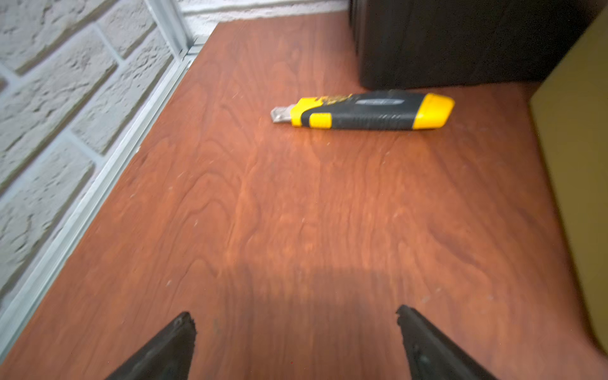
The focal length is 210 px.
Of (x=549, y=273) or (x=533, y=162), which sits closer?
(x=549, y=273)

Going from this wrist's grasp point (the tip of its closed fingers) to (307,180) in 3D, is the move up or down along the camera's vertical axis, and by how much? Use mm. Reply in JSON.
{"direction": "up", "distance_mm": 62}

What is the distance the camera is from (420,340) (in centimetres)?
7.9

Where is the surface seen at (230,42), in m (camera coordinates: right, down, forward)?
(-0.105, -0.219, 0.325)

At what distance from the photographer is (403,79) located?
204 mm

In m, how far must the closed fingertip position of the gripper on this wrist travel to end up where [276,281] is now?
0.04

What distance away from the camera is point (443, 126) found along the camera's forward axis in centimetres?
18.6

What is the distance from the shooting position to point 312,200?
164mm

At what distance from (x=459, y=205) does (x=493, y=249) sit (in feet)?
0.10

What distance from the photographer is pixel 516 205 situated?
0.14 metres

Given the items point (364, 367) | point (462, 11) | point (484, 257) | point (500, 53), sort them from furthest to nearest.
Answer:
point (500, 53) → point (462, 11) → point (484, 257) → point (364, 367)

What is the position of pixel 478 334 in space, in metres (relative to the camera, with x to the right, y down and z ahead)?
(0.093, 0.068, 0.110)

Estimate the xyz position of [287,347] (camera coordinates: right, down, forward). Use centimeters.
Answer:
(-0.7, 7.8, 11.7)

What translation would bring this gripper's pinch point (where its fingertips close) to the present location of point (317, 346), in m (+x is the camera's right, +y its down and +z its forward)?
(0.010, 0.026, 0.021)

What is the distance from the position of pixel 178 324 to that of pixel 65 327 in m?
0.13

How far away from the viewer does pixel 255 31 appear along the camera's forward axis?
33.4 cm

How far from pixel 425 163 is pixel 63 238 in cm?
35.6

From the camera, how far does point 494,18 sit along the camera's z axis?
0.16 meters

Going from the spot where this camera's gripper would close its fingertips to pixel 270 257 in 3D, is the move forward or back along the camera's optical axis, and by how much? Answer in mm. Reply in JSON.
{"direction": "forward", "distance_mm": 50}

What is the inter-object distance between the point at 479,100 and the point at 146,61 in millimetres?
448

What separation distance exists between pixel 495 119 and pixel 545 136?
34 millimetres

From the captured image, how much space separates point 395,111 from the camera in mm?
176

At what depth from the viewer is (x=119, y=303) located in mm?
143

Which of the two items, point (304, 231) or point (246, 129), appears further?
point (246, 129)

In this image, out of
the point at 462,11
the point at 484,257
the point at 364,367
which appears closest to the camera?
the point at 364,367

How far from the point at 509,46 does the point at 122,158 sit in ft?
1.37

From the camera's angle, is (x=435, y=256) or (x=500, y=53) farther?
(x=500, y=53)
